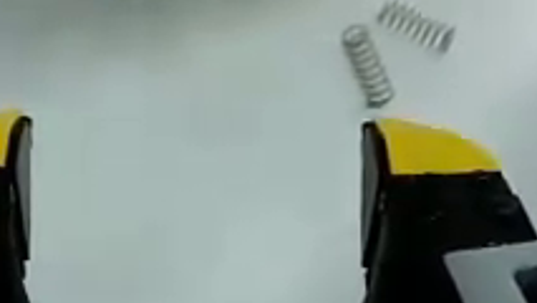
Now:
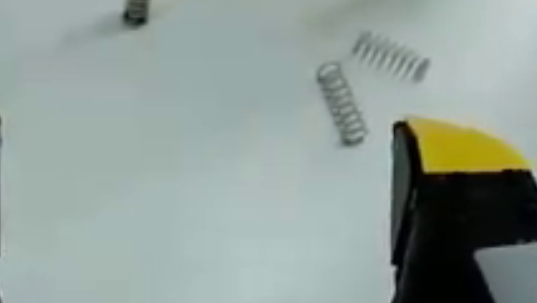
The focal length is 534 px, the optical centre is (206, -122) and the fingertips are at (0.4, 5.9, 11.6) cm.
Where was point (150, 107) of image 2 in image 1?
[176, 67]
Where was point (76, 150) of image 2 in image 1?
[100, 109]
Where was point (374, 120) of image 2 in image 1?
[399, 83]
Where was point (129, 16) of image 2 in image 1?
out of view
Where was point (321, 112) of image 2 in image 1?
[346, 75]
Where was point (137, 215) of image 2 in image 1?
[158, 176]
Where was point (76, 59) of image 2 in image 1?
[106, 23]
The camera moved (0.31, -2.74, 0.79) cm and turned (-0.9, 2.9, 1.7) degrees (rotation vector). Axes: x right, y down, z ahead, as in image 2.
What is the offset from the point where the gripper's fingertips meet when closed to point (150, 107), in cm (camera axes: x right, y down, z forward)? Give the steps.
Match in image 1: (176, 67)
Lens distortion: too large to triangulate
Depth ~ 26.3 cm
Right of the camera ~ -3.0 cm
Down from the camera ~ 12.1 cm
Offset = (right, down, depth) - fingertips = (-3.0, 12.1, 26.3) - (0.4, 5.9, 11.6) = (-3.4, 6.2, 14.7) cm
Would the fingertips close on that exact spot? no
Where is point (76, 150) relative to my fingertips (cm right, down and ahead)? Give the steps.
Match in image 1: (100, 109)
Lens distortion: too large to triangulate
Depth ~ 23.1 cm
Right of the camera ~ -6.3 cm
Down from the camera ~ 13.2 cm
Offset = (right, down, depth) - fingertips = (-6.3, 13.2, 23.1) - (0.4, 5.9, 11.6) = (-6.7, 7.3, 11.5) cm
Would the fingertips close on that exact spot? no
